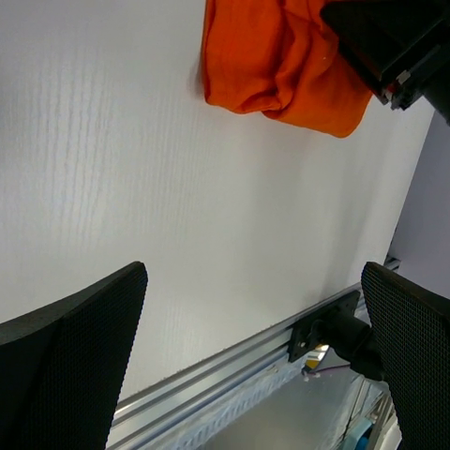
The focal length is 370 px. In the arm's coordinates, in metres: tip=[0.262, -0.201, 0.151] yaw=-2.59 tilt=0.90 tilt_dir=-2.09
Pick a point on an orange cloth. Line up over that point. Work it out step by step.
Orange cloth: at (272, 60)
Going straight down, the gripper lands at: (90, 186)
Offset right in the picture: about 0.150 m
Offset up in the picture: about 0.066 m
Picture right, in the arm's axes = (cos(yaw), sin(yaw)) = (cos(-2.59), sin(-2.59)) = (-0.852, -0.524)
Picture up, in the arm's axes = (-sin(yaw), cos(yaw)) = (0.524, -0.852)
Move = offset right * picture right + offset up * picture up = 0.150 * (-0.852, -0.524) + 0.066 * (0.524, -0.852) = (-0.093, -0.135) m
New position = tip + move = (0.262, -0.201) + (-0.093, -0.135) = (0.169, -0.336) m
Distance to move = sqrt((-0.093)^2 + (-0.135)^2) = 0.164 m
Lined up before moving (within 0.02 m)? 0.164 >= 0.02, so no
